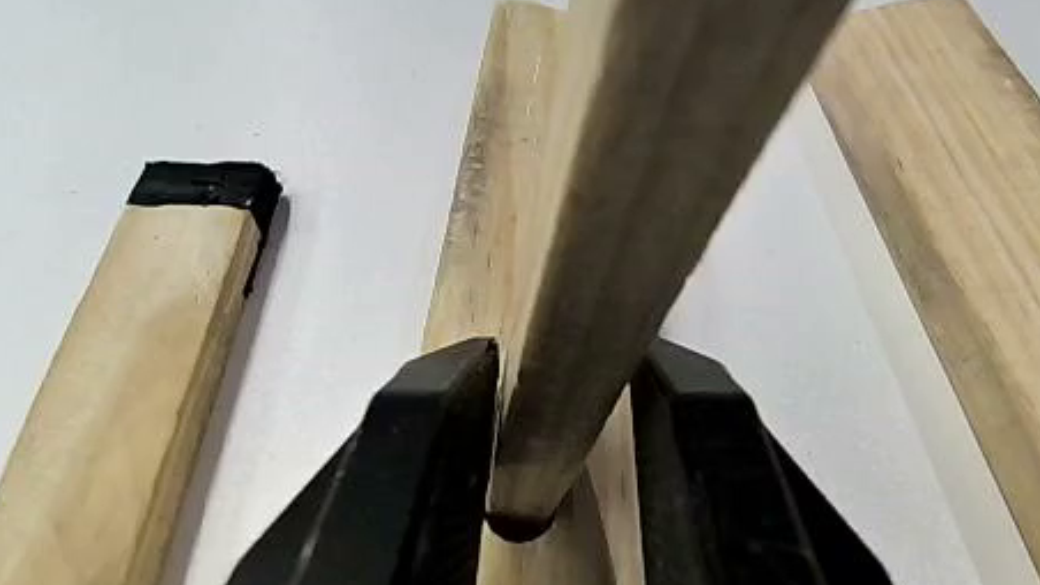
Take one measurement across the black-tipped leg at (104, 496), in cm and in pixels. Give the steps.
Actual span ≈ 3.0 cm
Edge pixels: (9, 462), (180, 523)
Span in pixels = sqrt((180 - 9)^2 + (523 - 462)^2) = 182 px
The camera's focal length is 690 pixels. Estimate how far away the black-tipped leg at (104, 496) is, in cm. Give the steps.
Distance from the camera = focal length * actual span / span in pixels = 690 * 3.0 / 182 = 11.4 cm
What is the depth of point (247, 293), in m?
0.156
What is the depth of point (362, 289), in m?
0.158
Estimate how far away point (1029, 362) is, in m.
0.122
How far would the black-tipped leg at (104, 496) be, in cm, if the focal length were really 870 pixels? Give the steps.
Distance from the camera = focal length * actual span / span in pixels = 870 * 3.0 / 182 = 14.3 cm
